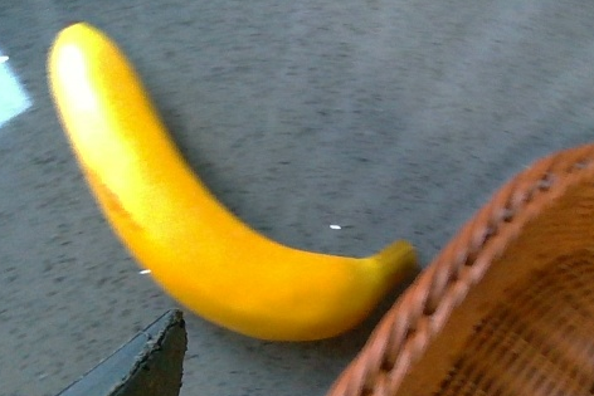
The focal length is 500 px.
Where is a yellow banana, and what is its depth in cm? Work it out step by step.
Location: (252, 284)
Opposite edges: (58, 110), (361, 319)
Span in the image = sqrt((361 - 58)^2 + (319 - 110)^2) = 368 px
Physical span ≈ 14.9 cm
Depth = focal length * physical span / span in the image = 500 * 14.9 / 368 = 20.2 cm
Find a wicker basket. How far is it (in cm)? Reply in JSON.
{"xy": [475, 379], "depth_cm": 21.9}
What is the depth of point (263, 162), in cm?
24.2
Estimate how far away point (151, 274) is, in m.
0.191
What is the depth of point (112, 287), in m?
0.207
